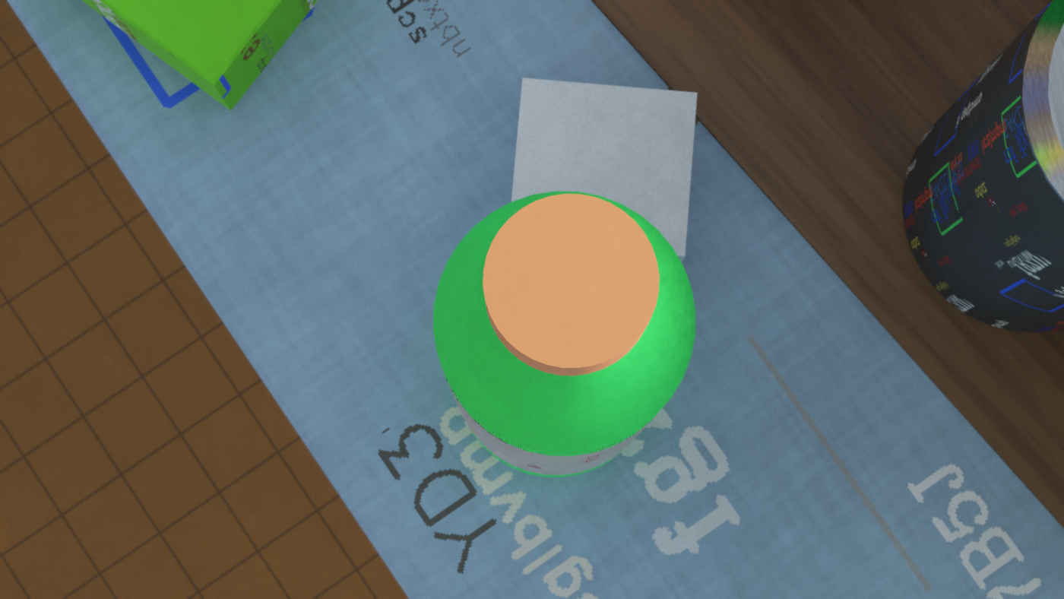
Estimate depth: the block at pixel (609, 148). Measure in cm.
about 45.0 centimeters
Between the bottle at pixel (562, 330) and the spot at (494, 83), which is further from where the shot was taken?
the spot at (494, 83)
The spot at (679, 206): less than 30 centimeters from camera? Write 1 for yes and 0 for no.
0
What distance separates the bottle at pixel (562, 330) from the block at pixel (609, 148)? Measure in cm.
about 15.8 centimeters
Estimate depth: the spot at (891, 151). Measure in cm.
about 47.3 centimeters
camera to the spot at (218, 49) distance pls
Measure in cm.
about 45.0 centimeters
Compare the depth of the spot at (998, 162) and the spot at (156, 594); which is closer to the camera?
the spot at (998, 162)
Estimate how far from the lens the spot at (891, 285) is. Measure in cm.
about 46.8 centimeters
